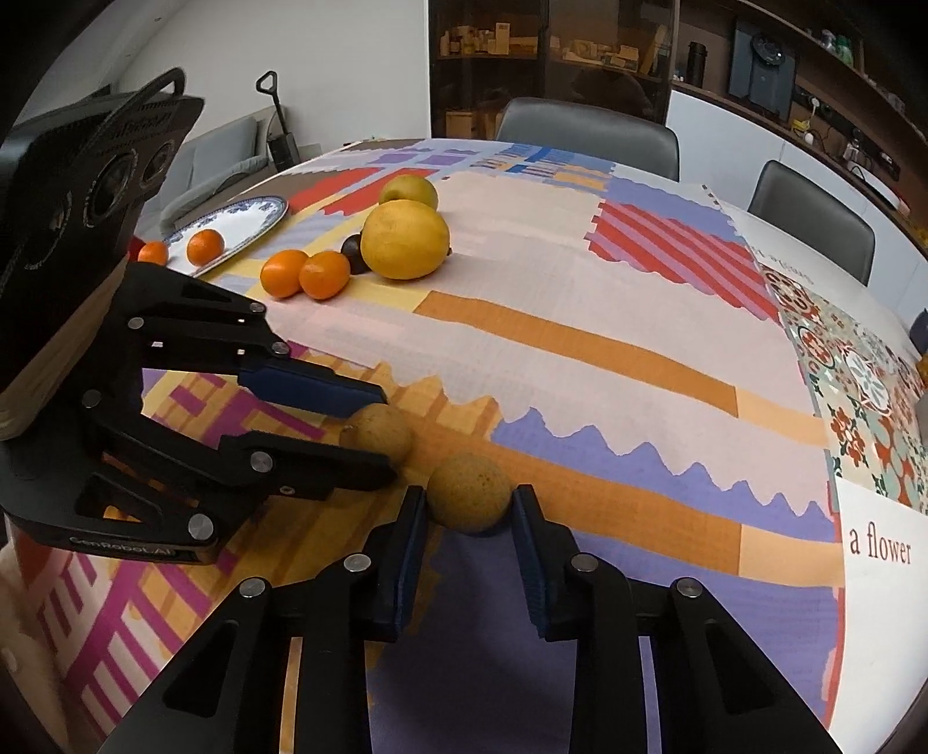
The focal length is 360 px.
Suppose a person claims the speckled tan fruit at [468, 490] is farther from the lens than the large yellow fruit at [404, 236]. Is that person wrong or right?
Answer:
wrong
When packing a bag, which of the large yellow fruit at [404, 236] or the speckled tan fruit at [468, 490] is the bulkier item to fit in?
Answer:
the large yellow fruit
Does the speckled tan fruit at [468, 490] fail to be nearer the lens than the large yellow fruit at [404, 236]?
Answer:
no
